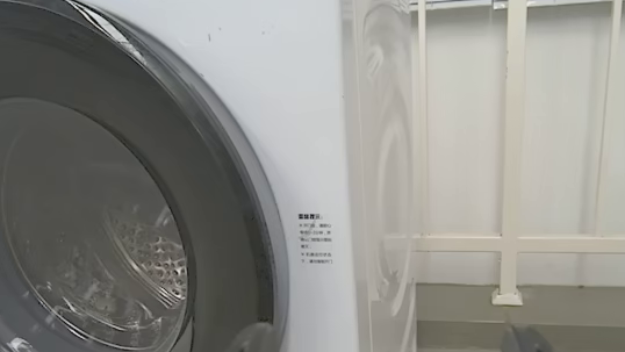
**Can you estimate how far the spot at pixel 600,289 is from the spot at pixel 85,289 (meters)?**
1.16 metres

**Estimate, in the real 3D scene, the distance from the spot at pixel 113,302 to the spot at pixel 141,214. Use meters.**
0.12 metres

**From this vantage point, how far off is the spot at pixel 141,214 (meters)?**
0.54 metres

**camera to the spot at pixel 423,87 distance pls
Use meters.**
1.24 metres

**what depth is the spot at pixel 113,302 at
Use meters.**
0.60 metres

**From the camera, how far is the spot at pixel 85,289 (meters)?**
0.61 metres

